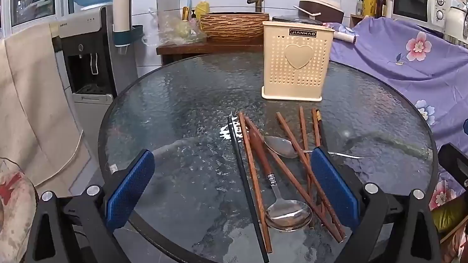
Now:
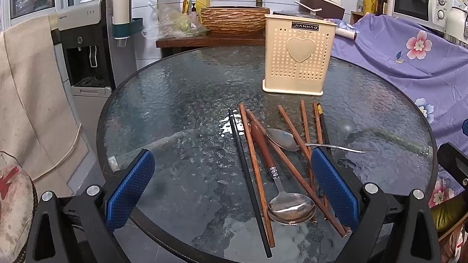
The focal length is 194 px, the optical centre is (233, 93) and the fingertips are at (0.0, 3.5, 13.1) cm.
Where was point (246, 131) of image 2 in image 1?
[245, 138]
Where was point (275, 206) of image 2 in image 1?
[272, 213]
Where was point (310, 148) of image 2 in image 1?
[308, 154]
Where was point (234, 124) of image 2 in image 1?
[233, 132]
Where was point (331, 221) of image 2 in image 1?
[328, 228]
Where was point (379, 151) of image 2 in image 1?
[378, 156]
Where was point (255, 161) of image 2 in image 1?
[253, 169]
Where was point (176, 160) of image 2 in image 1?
[176, 168]
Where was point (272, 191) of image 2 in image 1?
[270, 198]
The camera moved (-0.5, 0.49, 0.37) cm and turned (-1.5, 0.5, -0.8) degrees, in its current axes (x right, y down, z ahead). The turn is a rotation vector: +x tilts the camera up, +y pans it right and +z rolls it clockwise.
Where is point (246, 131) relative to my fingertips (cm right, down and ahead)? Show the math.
Match in image 1: (245, 138)
Lens distortion: small
Without the rotation = (245, 138) rotated by (1.5, -0.5, 0.8) degrees = (243, 133)
Shift in x = 243 - 246 = -3 px, too small to triangulate
Depth by eye ~ 27.5 cm
Right of the camera = (x - centre x) * depth / focal length = (246 - 233) * 27.5 / 194 = 1.8 cm
Down from the camera = (y - centre y) * depth / focal length = (131 - 93) * 27.5 / 194 = 5.4 cm
Offset = (right, down, depth) - fingertips = (1.8, 5.4, 27.5) - (0.0, 3.5, 13.1) = (1.8, 1.9, 14.4) cm
Between the fingers? no
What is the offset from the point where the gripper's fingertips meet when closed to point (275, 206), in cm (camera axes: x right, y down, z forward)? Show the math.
Match in image 1: (272, 213)
Lens distortion: too large to triangulate
Depth by eye ~ 16.1 cm
Right of the camera ~ 4.0 cm
Down from the camera ~ 10.9 cm
Offset = (right, down, depth) - fingertips = (4.0, 10.9, 16.1) - (0.0, 3.5, 13.1) = (4.0, 7.4, 3.0) cm
Between the fingers? no
